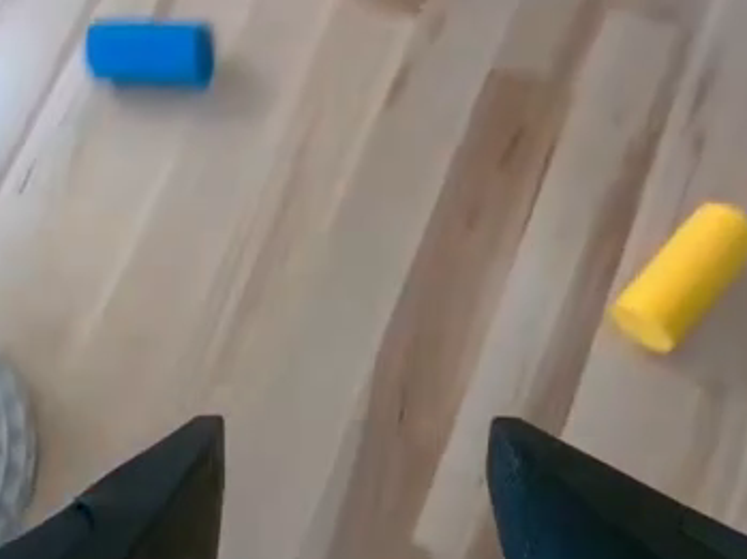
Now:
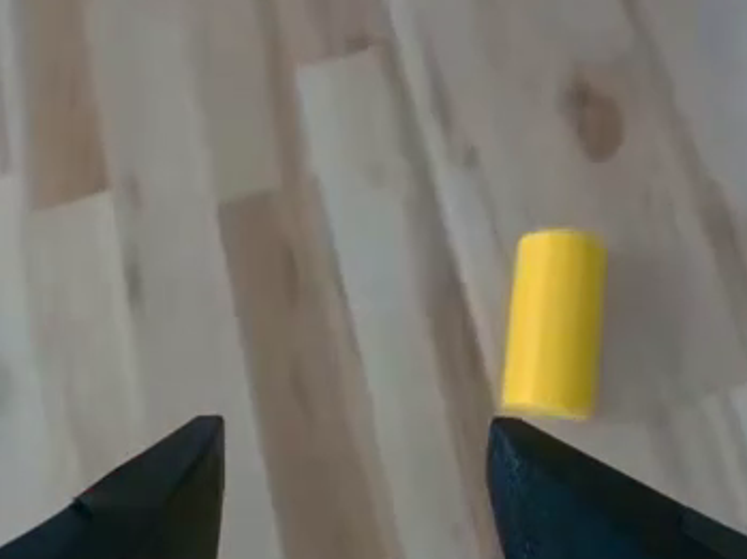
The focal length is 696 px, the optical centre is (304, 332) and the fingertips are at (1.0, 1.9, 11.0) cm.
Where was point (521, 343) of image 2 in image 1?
[654, 273]
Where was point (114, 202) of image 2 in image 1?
[417, 26]
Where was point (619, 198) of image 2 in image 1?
out of view
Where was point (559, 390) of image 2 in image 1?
[661, 315]
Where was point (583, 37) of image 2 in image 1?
out of view
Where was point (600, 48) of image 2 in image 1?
out of view
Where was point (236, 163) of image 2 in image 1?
[522, 47]
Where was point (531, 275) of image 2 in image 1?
[693, 232]
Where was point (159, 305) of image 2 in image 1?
[405, 113]
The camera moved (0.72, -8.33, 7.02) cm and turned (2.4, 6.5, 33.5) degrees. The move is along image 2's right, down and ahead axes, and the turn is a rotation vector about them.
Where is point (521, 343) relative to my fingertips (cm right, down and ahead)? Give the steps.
Match in image 1: (654, 273)
Lens distortion: small
With the camera's turn undone = (654, 273) rotated by (-2.4, -6.5, -33.5) degrees = (485, 150)
Parallax in y = 150 − 343 = -193 px
Pixels from centre = 150 − 332 = -182 px
Depth = (focal length × move down − pixels from centre × move ahead) / parallax = (696 × (-8.33) − (-182) × 7.02) / (-193) = (-5797.68 − (-1277.64)) / (-193) = -4520.04 / (-193) = 23.4 cm
Right of the camera = (x − centre x) × depth / focal length = (521 − 304) × 23.4 / 696 = 7.3 cm
Down from the camera = (y − centre y) × depth / focal length = (343 − 332) × 23.4 / 696 = 0.4 cm
Offset = (right, down, depth) − fingertips = (7.3, 0.4, 23.4) − (1.0, 1.9, 11.0) = (6.3, -1.5, 12.4) cm
Is that point where the fingertips would close? no
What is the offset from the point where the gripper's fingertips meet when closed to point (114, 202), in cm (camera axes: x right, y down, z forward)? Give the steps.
Match in image 1: (417, 26)
Lens distortion: small
With the camera's turn undone = (417, 26) rotated by (-2.4, -6.5, -33.5) degrees = (164, 69)
Parallax in y = 69 − 202 = -133 px
Pixels from centre = 69 − 332 = -263 px
Depth = (focal length × move down − pixels from centre × move ahead) / parallax = (696 × (-8.33) − (-263) × 7.02) / (-133) = (-5797.68 − (-1846.26)) / (-133) = -3951.42 / (-133) = 29.7 cm
Right of the camera = (x − centre x) × depth / focal length = (114 − 304) × 29.7 / 696 = -8.1 cm
Down from the camera = (y − centre y) × depth / focal length = (202 − 332) × 29.7 / 696 = -5.5 cm
Offset = (right, down, depth) − fingertips = (-8.1, -5.5, 29.7) − (1.0, 1.9, 11.0) = (-9.1, -7.4, 18.7) cm
Is that point where the fingertips would close? no
